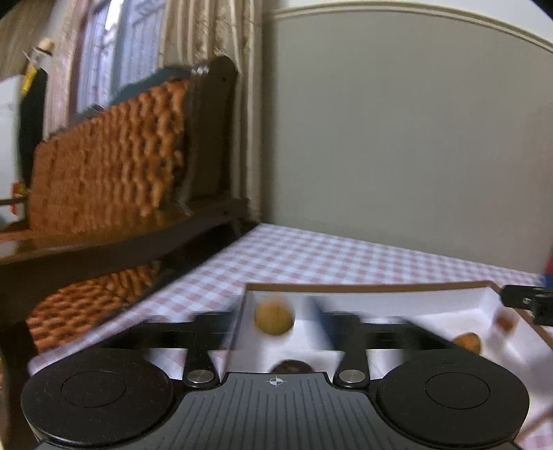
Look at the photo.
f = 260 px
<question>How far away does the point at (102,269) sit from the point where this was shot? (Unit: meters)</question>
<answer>0.267</answer>
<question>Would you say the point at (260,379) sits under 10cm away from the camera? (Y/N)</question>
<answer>Y</answer>
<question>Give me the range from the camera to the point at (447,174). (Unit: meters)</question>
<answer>0.439</answer>
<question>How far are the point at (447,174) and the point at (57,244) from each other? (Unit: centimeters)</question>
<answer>66.0</answer>
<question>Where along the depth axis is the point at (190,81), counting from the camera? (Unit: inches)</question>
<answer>17.6</answer>
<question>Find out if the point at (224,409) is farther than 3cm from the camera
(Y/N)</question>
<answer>Y</answer>
